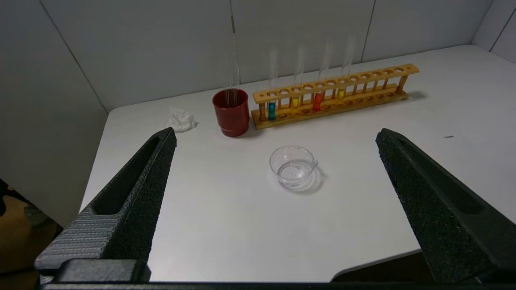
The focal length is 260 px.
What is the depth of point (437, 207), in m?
0.081
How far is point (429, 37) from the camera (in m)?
0.811
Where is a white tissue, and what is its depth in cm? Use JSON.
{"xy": [179, 121], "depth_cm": 65.3}
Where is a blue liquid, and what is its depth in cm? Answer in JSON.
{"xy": [273, 103], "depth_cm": 60.8}
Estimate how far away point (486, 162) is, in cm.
51.1
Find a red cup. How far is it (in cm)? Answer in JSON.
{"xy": [230, 99], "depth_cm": 62.2}
